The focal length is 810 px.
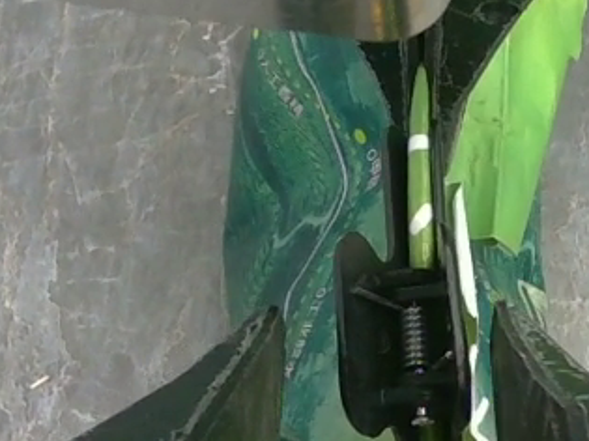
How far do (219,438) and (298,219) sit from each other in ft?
0.575

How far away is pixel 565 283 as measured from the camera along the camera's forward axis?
340mm

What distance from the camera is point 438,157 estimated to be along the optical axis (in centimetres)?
17.2

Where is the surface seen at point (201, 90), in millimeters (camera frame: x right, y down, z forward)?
(-45, -65, 414)

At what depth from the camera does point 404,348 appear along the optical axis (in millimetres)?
148

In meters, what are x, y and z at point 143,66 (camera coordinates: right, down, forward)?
(-0.076, -0.079, 0.428)

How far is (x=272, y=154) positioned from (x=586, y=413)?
0.617 ft

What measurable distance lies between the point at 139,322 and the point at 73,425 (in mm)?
53

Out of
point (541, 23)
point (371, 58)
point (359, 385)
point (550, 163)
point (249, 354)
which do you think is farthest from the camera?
point (550, 163)

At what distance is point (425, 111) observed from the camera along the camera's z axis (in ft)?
0.565

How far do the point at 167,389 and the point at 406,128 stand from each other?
91 millimetres

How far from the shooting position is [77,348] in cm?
38.5

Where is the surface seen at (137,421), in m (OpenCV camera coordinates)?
(-0.017, 0.023, 0.094)

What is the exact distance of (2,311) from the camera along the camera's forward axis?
0.401 metres

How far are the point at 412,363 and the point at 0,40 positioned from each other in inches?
14.77

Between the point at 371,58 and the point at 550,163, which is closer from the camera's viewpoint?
the point at 371,58

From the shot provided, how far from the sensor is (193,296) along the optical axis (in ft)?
1.245

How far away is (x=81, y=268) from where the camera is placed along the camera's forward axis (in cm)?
39.8

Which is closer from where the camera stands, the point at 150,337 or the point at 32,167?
the point at 150,337

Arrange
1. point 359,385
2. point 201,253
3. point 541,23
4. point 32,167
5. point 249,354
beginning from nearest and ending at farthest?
point 249,354 → point 359,385 → point 541,23 → point 201,253 → point 32,167

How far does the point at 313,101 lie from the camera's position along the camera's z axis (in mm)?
257

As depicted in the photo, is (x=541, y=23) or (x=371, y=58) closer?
(x=371, y=58)

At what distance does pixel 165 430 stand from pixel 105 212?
0.322 meters
